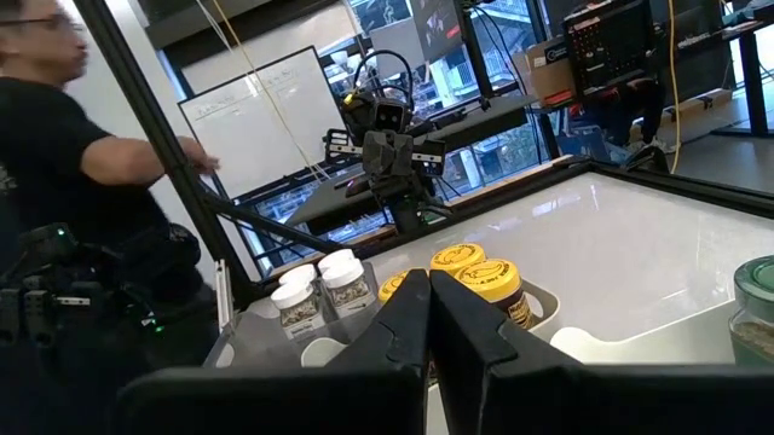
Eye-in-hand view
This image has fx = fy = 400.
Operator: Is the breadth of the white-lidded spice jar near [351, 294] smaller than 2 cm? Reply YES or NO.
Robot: NO
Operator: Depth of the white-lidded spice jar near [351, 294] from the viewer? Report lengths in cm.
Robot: About 42.4 cm.
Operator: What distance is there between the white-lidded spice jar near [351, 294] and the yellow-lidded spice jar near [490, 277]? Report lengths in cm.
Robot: ~18.5 cm
